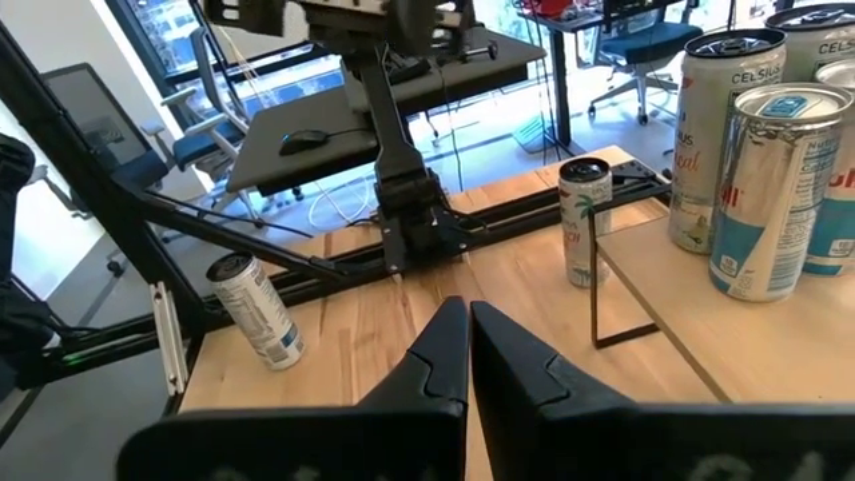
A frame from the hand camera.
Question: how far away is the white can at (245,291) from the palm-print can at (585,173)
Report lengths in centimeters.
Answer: 40.1 cm

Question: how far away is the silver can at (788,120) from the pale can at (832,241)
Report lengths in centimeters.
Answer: 11.1 cm

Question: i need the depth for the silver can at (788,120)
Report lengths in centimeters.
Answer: 23.0 cm

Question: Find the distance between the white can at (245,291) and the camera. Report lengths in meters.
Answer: 0.482 m

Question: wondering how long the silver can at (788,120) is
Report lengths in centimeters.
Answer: 14.0 cm

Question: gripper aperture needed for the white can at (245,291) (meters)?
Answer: 0.057 m

